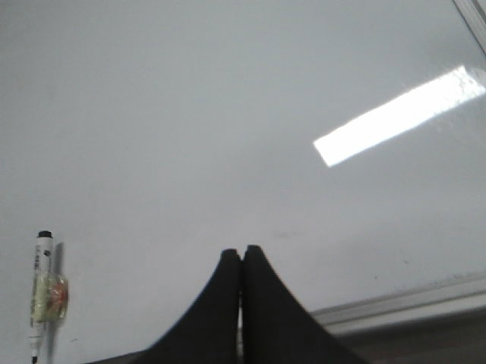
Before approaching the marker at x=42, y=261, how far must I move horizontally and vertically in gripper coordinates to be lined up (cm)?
left 21.3 centimeters, down 15.5 centimeters

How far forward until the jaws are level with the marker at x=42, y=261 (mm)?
roughly 245 millimeters

